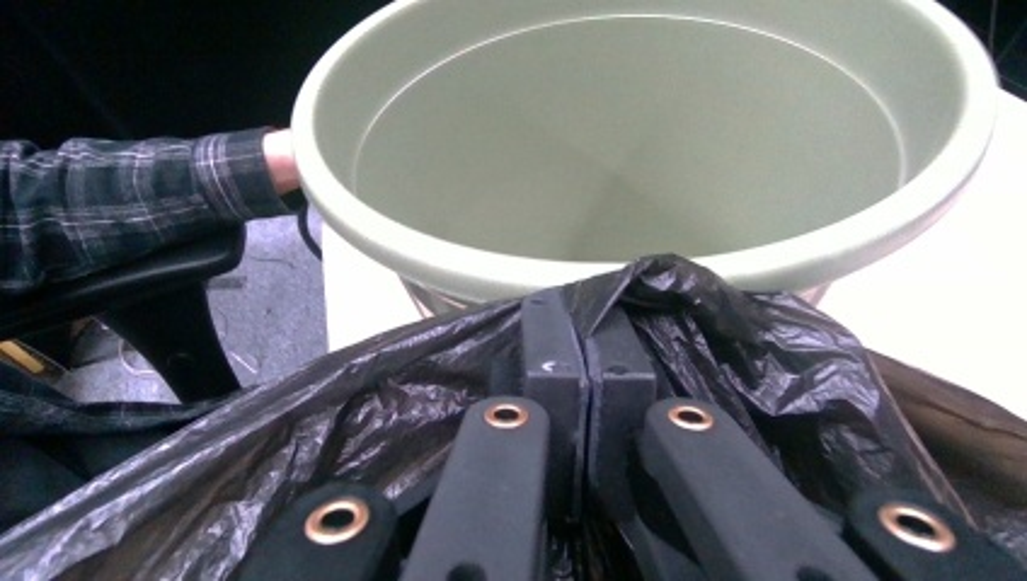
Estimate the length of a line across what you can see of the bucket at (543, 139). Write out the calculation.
Actual span ≈ 19.4 cm
Edge pixels: (296, 151), (984, 151)
Span in the image = 984 - 296 = 688 px
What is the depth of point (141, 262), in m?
0.44
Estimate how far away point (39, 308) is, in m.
0.43
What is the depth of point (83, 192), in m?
0.40
